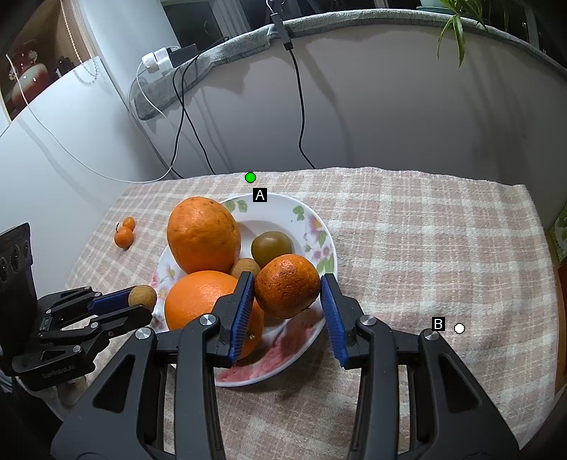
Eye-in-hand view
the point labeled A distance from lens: 304 millimeters.
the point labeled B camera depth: 109 millimeters.
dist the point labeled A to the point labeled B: 300 millimeters.
